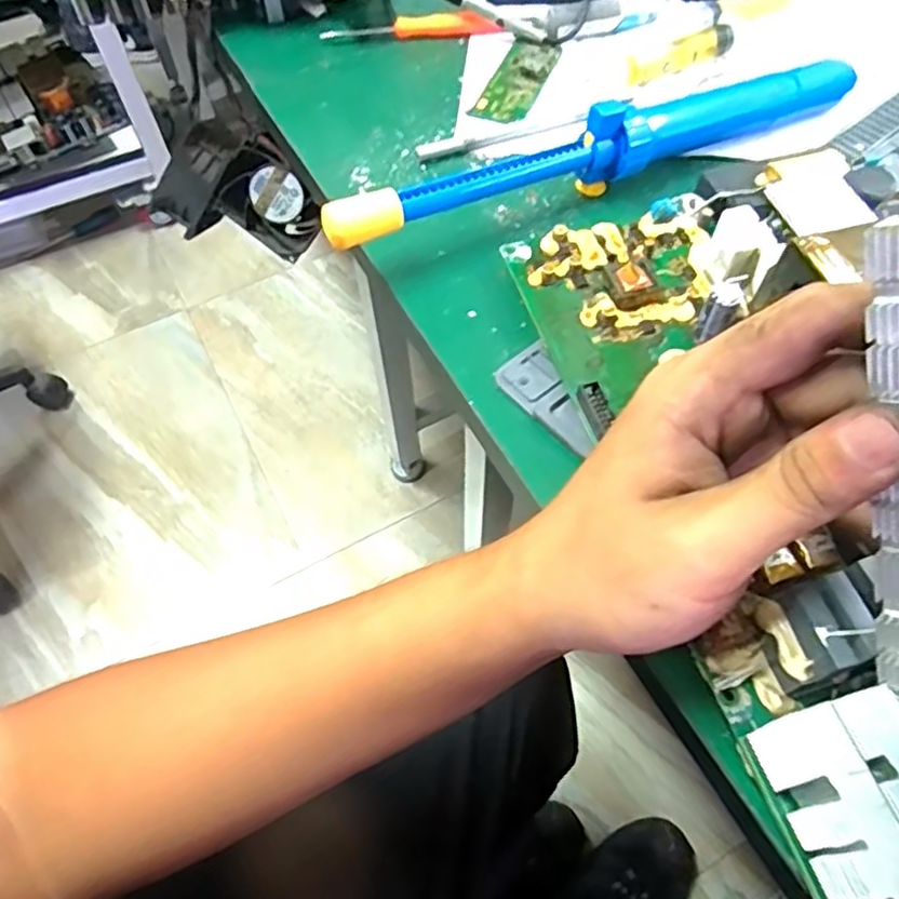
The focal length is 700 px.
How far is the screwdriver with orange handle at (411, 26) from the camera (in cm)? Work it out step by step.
Opposite edges: (320, 39), (494, 21)
True size ≈ 11.2 cm
Size in pixels = √((494 − 320)² + (39 − 21)²) = 175 px
Distance = focal length × true size / size in pixels = 700 × 11.2 / 175 = 44.8 cm
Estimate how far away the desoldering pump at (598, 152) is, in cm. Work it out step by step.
Opposite edges: (326, 232), (847, 64)
True size ≈ 27.2 cm
Size in pixels = √((847 − 326)² + (232 − 64)²) = 547 px
Distance = focal length × true size / size in pixels = 700 × 27.2 / 547 = 34.8 cm
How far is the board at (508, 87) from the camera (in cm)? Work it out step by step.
Opposite edges: (542, 44), (492, 121)
True size ≈ 5.4 cm
Size in pixels = √((542 − 492)² + (121 − 44)²) = 92 px
Distance = focal length × true size / size in pixels = 700 × 5.4 / 92 = 41.1 cm
